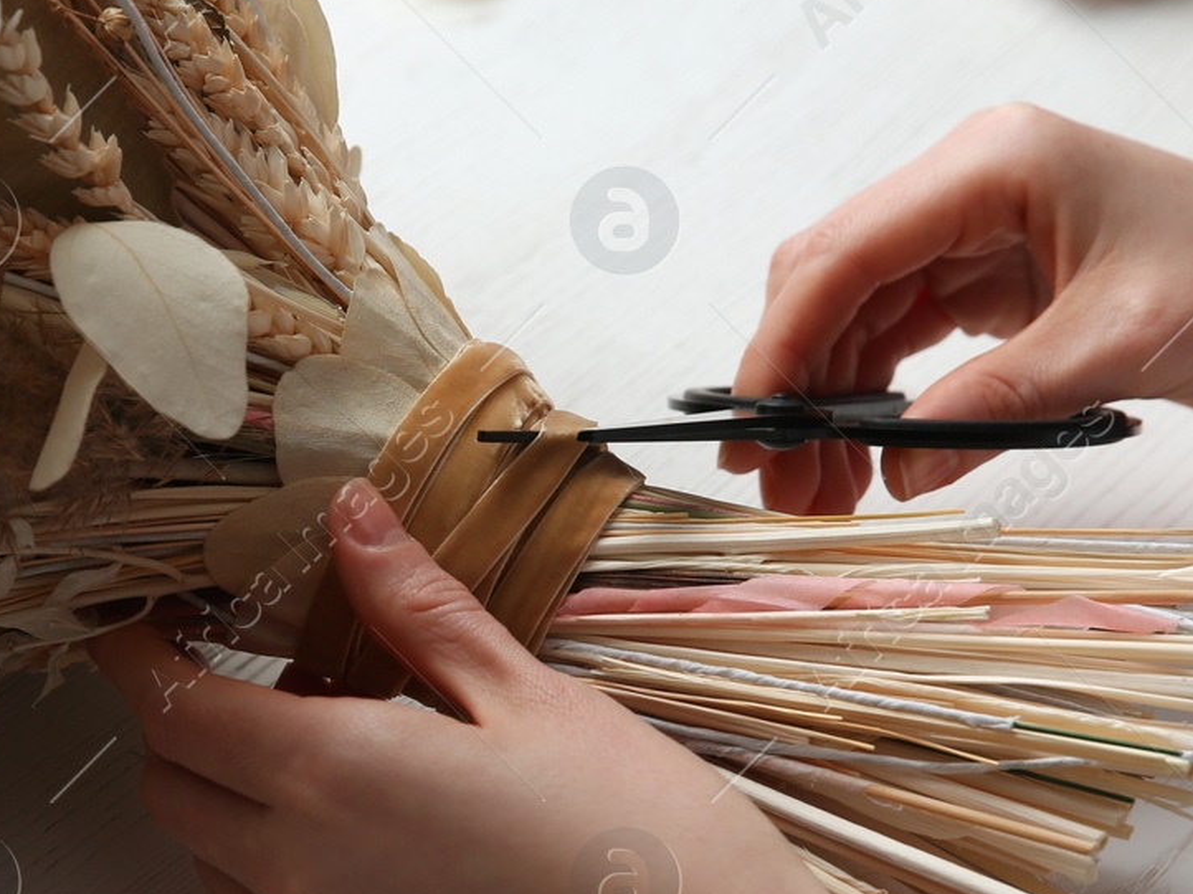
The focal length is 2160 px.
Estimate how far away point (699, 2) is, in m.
0.59
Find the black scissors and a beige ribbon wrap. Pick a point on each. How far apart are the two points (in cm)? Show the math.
Black scissors: pixel (838, 425), depth ~ 42.8 cm
Beige ribbon wrap: pixel (476, 509), depth ~ 40.3 cm
Offset across the image ~ 7.6 cm
Depth offset = 42.8 - 40.3 = 2.5 cm
Total distance = sqrt(offset across the image**2 + depth offset**2) = sqrt(7.6**2 + 2.5**2) = 8.0 cm
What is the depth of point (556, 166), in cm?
55.1
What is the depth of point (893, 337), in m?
0.50
